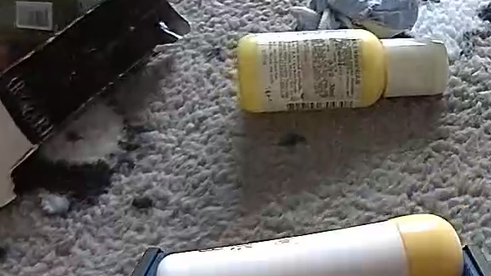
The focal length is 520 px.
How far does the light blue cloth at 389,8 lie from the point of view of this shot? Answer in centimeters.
21.3 centimeters
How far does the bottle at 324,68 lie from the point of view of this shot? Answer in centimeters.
18.8 centimeters
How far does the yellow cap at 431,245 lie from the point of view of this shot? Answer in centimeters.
10.4 centimeters
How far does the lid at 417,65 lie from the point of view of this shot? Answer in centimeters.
19.5 centimeters
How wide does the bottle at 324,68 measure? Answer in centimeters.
2.9 centimeters
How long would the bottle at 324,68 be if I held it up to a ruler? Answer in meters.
0.082 meters
